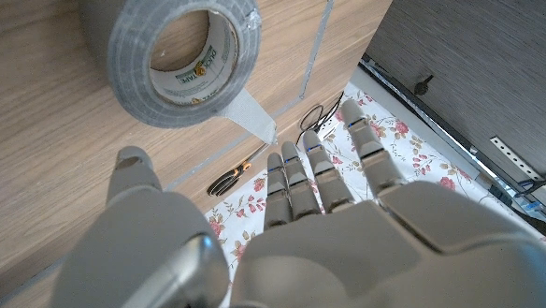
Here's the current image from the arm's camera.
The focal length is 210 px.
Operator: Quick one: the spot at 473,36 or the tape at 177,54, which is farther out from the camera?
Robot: the spot at 473,36
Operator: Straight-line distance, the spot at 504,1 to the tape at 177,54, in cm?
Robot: 166.5 cm
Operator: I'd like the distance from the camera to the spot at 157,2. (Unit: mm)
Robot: 120 mm
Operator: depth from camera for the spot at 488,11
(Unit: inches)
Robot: 47.1 in
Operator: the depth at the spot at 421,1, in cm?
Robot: 137.1 cm
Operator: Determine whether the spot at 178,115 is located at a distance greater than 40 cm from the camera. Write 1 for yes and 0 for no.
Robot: 0
